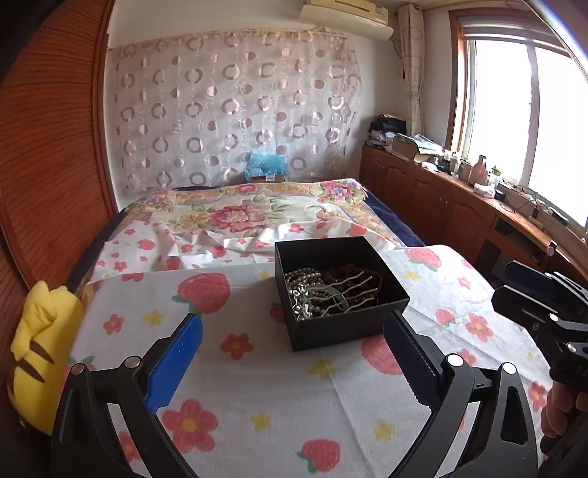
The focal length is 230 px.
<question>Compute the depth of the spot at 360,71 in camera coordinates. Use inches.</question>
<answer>approx. 63.0 in</answer>
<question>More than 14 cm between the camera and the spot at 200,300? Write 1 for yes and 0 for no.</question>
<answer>1</answer>
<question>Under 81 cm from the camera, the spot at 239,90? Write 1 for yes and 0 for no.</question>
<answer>0</answer>
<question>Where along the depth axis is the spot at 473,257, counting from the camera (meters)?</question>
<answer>approx. 1.058 m</answer>
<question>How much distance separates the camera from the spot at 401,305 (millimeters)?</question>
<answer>approx. 215 mm</answer>
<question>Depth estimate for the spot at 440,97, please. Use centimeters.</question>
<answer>approx. 134.3 cm</answer>
